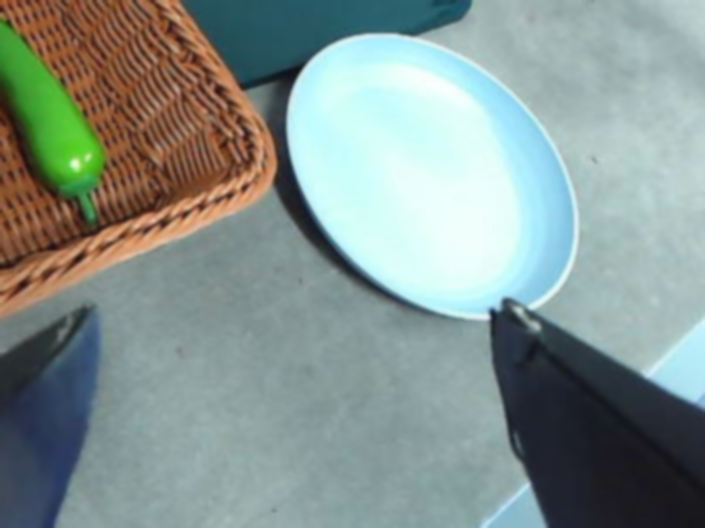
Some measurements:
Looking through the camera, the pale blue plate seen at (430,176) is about 50 cm away.
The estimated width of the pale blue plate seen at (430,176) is 20 cm.
